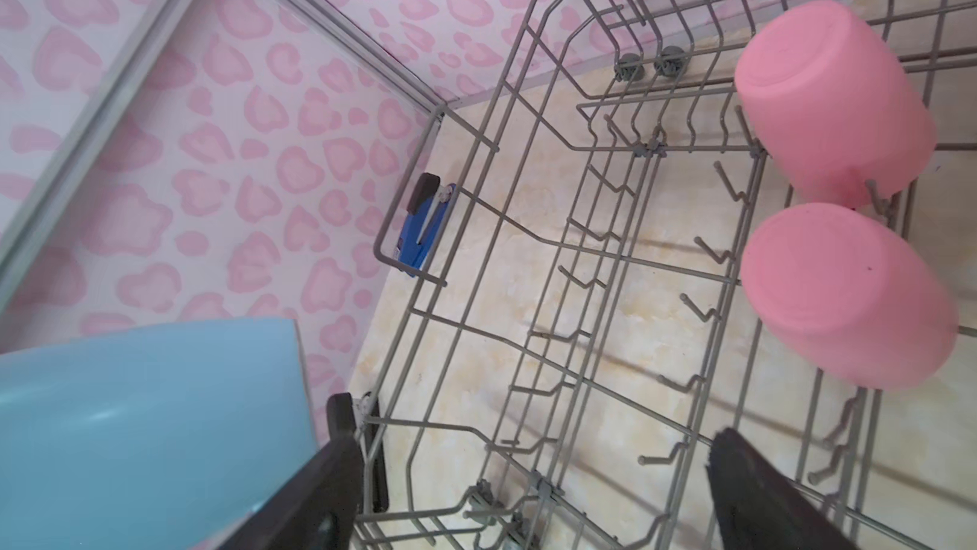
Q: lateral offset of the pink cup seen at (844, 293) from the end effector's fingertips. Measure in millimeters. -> 135 mm right.
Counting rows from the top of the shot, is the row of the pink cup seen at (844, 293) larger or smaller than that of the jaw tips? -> Smaller.
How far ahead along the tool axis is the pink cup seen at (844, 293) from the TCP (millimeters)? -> 78 mm.
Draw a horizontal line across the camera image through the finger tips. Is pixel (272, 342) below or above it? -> Above.
